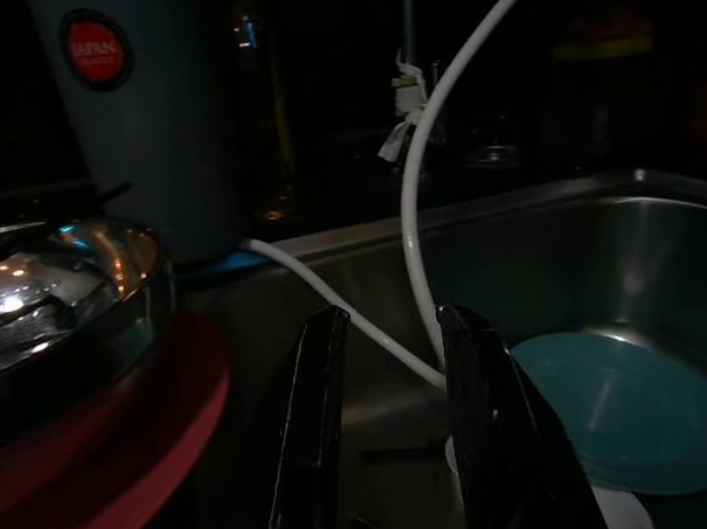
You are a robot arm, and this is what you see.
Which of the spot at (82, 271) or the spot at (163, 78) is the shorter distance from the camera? spot at (82, 271)
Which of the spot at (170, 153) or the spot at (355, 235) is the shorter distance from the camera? spot at (170, 153)
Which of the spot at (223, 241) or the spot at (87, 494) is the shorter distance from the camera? spot at (87, 494)
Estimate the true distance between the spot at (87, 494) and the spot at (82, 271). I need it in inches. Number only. 4.3
